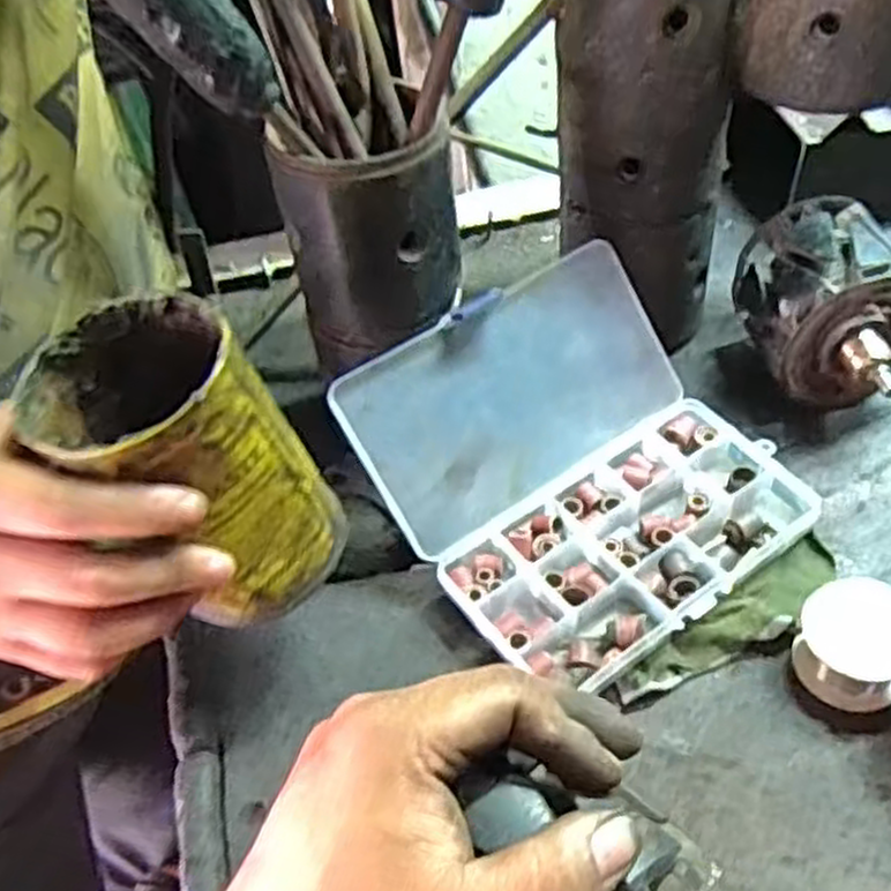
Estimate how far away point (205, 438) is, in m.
0.309
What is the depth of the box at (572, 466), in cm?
45.0
